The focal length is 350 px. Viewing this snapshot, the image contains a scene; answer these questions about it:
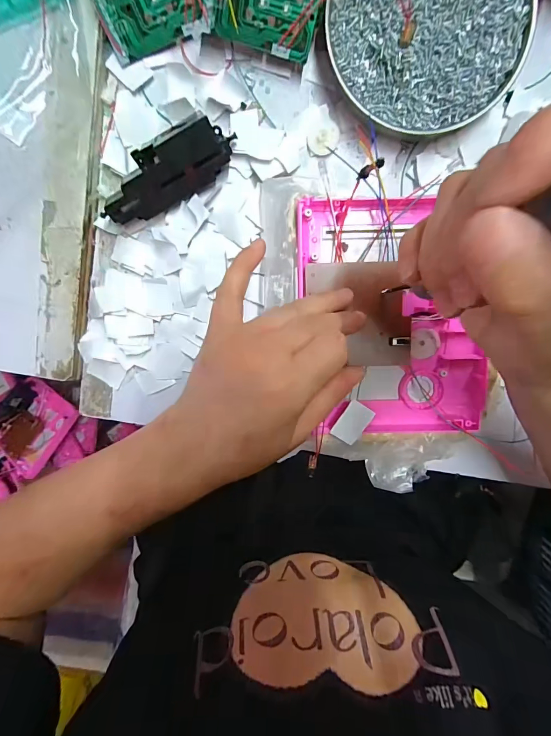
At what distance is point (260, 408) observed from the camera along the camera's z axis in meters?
0.18

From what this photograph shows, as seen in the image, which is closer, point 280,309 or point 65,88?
point 280,309

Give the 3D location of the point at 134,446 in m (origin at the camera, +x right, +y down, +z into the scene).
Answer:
(-0.086, 0.048, 0.214)

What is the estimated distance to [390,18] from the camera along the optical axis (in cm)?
24.3

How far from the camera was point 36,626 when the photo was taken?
248 mm

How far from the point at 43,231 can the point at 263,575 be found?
0.951ft

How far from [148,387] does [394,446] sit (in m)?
0.20

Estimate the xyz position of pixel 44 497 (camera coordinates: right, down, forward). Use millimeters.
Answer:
(-148, 83, 224)

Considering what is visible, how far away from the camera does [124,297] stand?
27.7 centimetres

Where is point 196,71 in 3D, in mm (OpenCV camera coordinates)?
(-57, -215, 255)

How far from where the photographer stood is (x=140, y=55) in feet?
0.81

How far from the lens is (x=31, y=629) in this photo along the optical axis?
0.25 meters

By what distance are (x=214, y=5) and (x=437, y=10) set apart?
5.96 inches

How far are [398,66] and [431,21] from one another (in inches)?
1.35

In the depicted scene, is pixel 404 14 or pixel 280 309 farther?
pixel 404 14

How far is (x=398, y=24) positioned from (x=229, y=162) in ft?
0.49

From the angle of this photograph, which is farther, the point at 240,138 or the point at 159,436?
the point at 240,138

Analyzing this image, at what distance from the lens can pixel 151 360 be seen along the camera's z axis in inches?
11.37

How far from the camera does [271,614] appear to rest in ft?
0.63

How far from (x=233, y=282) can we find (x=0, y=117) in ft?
0.68

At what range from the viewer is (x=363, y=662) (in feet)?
0.59
